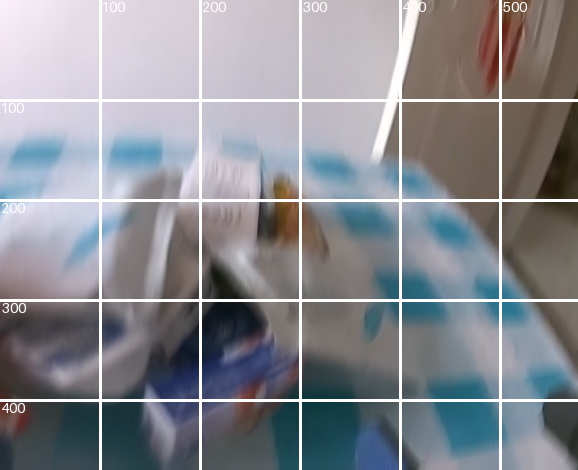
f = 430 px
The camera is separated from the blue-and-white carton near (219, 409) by 16.4cm.
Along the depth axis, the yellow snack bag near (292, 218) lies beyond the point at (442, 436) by 6.5cm.
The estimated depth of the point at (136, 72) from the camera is 133.1cm.
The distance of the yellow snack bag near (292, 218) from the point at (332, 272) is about 5.8cm.
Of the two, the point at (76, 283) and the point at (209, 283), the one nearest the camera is the point at (76, 283).
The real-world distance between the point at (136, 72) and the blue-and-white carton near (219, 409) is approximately 141.2cm.
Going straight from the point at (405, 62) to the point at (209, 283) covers 106.5cm.
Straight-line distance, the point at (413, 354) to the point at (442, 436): 6.7cm.
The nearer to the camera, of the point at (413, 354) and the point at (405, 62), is the point at (413, 354).
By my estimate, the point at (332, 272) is 26.4cm from the camera.
